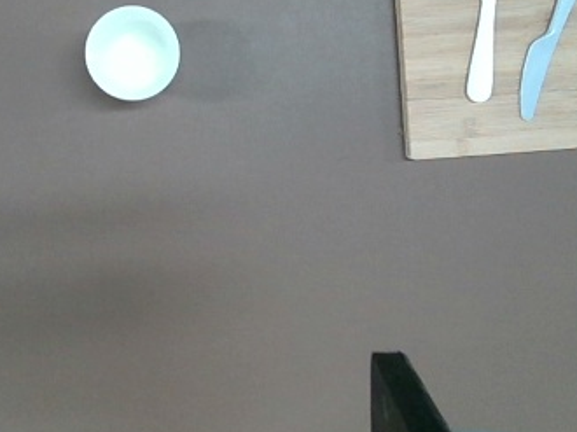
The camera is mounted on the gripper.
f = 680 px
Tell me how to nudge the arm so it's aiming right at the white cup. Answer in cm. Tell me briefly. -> That's 5.5 cm to the left and 6.9 cm up.
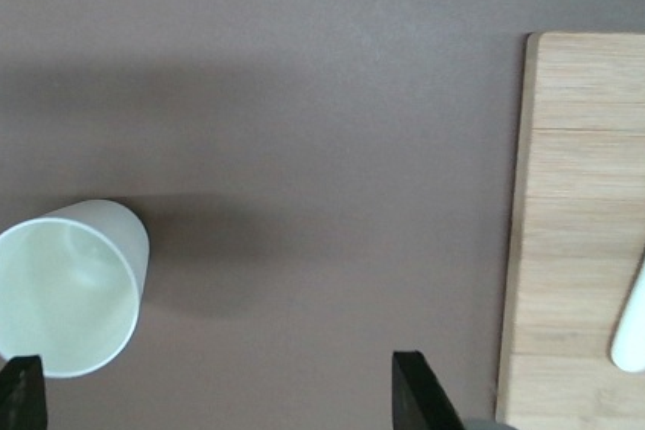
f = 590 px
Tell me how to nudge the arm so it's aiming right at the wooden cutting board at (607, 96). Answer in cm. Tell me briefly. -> That's 19.9 cm to the right and 7.0 cm up.
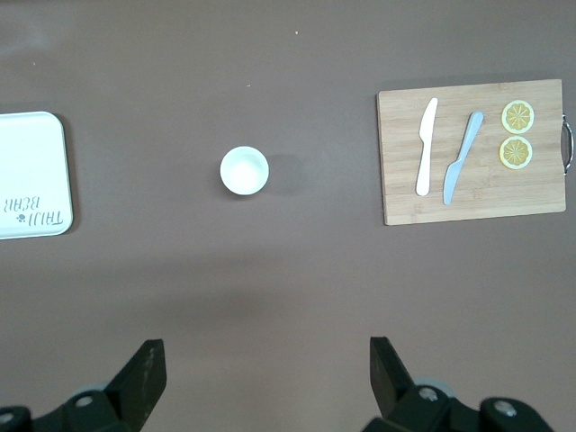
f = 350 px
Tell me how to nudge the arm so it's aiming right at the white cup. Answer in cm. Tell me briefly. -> That's 5.9 cm to the left and 8.8 cm up.
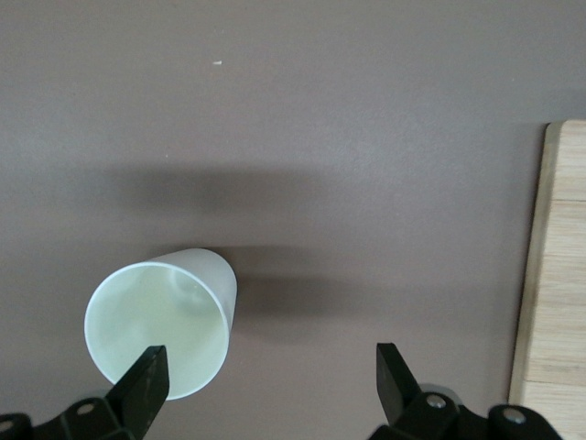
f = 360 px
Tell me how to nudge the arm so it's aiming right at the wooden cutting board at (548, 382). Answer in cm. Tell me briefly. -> That's 19.1 cm to the right and 6.4 cm down.
